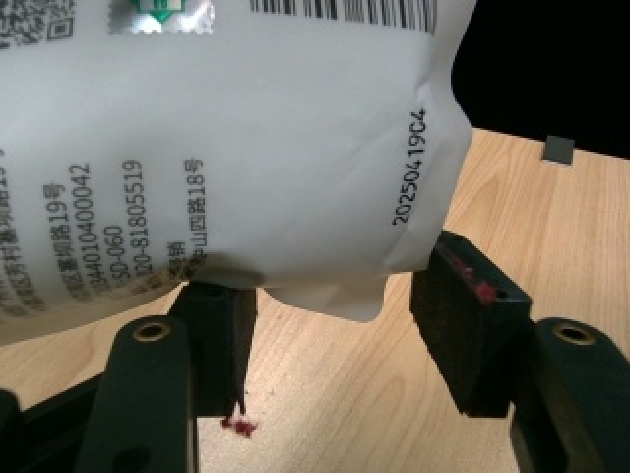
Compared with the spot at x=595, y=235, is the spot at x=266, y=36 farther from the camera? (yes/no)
no

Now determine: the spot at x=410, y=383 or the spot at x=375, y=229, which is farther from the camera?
The farther one is the spot at x=410, y=383.

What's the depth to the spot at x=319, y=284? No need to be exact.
Estimated at 8 centimeters.

